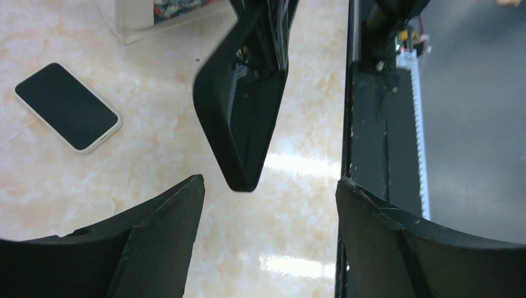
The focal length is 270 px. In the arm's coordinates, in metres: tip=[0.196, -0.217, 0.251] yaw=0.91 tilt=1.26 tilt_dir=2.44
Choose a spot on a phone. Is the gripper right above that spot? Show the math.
Phone: at (68, 107)
Spot straight below the gripper: (249, 229)
Error right in the image ≈ -0.264 m
Error up in the image ≈ 0.162 m
Image right, in the arm's axes = (cos(yaw), sin(yaw)) = (cos(0.91), sin(0.91)) = (0.614, 0.790)
Image up, in the arm's axes = (-sin(yaw), cos(yaw)) = (-0.790, 0.614)
Move = error right × image right + error up × image up = -0.264 × (0.614, 0.790) + 0.162 × (-0.790, 0.614) = (-0.290, -0.109) m
New position = tip + move = (0.196, -0.217) + (-0.290, -0.109) = (-0.094, -0.326) m
Distance to move = √((-0.290)² + (-0.109)²) = 0.310 m
Lined up (within 0.02 m)? 0.310 ≥ 0.02, so no
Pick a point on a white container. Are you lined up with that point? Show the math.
White container: at (128, 15)
Spot straight below the gripper: (249, 229)
Error right in the image ≈ -0.191 m
Error up in the image ≈ 0.298 m
Image right, in the arm's axes = (cos(yaw), sin(yaw)) = (cos(0.91), sin(0.91)) = (0.614, 0.790)
Image up, in the arm's axes = (-sin(yaw), cos(yaw)) = (-0.790, 0.614)
Move = error right × image right + error up × image up = -0.191 × (0.614, 0.790) + 0.298 × (-0.790, 0.614) = (-0.353, 0.032) m
New position = tip + move = (0.196, -0.217) + (-0.353, 0.032) = (-0.157, -0.185) m
Distance to move = √((-0.353)² + 0.032²) = 0.354 m
Lined up (within 0.02 m)? 0.354 ≥ 0.02, so no
